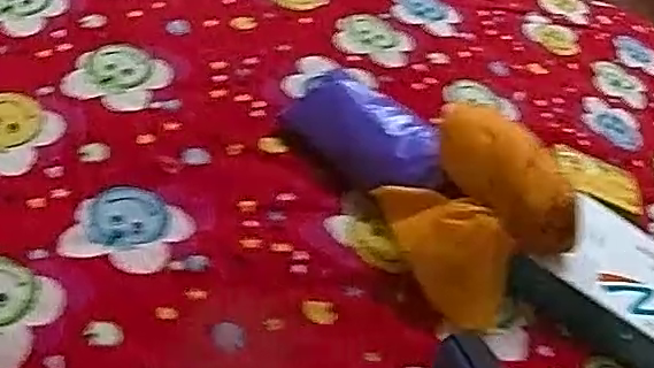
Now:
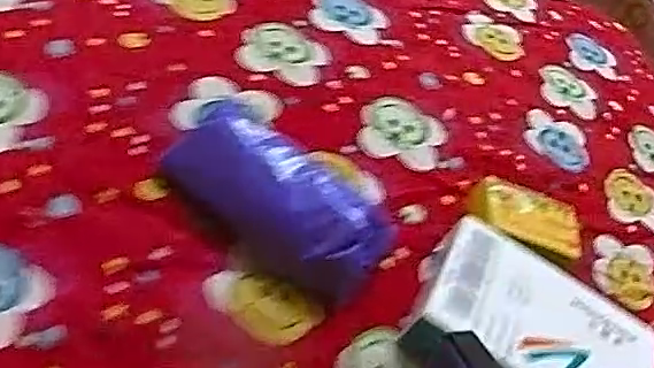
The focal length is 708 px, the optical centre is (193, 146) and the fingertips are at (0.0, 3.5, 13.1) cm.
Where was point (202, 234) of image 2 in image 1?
[320, 182]
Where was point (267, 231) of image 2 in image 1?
[377, 179]
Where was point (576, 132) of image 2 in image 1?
[628, 118]
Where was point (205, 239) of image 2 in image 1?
[323, 187]
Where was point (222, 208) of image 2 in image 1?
[337, 160]
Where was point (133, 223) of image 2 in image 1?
[260, 172]
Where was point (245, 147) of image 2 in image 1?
[358, 105]
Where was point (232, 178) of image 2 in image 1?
[347, 132]
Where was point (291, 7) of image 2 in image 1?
[375, 2]
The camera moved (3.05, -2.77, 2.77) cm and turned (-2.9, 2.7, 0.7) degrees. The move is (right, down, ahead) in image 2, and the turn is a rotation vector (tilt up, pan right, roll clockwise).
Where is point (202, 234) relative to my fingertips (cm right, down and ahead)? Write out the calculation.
Same point in image 1: (320, 182)
Lens distortion: small
With the camera's turn undone = (320, 182) rotated by (2.9, -2.7, -0.7) degrees = (286, 145)
Parallax in y = 145 - 234 = -89 px
Pixels from centre = 145 - 146 = -1 px
Depth = (focal length · move down - pixels from centre · move ahead) / parallax = (708 · (-2.77) - (-1) · 2.77) / (-89) = (-1961.16 - (-2.77)) / (-89) = -1958.39 / (-89) = 22.0 cm
Right of the camera = (x - centre x) · depth / focal length = (202 - 193) · 22.0 / 708 = 0.3 cm
Down from the camera = (y - centre y) · depth / focal length = (234 - 146) · 22.0 / 708 = 2.7 cm
From the fingertips = (right, down, depth) - fingertips = (0.3, 2.7, 22.0) - (0.0, 3.5, 13.1) = (0.3, -0.8, 8.9) cm
Would the fingertips close on that exact spot? no
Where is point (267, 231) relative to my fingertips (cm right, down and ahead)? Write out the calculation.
Same point in image 1: (377, 179)
Lens distortion: small
With the camera's turn undone = (377, 179) rotated by (2.9, -2.7, -0.7) degrees = (342, 141)
Parallax in y = 141 - 231 = -90 px
Pixels from centre = 141 - 146 = -5 px
Depth = (focal length · move down - pixels from centre · move ahead) / parallax = (708 · (-2.77) - (-5) · 2.77) / (-90) = (-1961.16 - (-13.85)) / (-90) = -1947.31 / (-90) = 21.6 cm
Right of the camera = (x - centre x) · depth / focal length = (267 - 193) · 21.6 / 708 = 2.3 cm
Down from the camera = (y - centre y) · depth / focal length = (231 - 146) · 21.6 / 708 = 2.6 cm
From the fingertips = (right, down, depth) - fingertips = (2.3, 2.6, 21.6) - (0.0, 3.5, 13.1) = (2.3, -0.9, 8.5) cm
Would the fingertips close on that exact spot? no
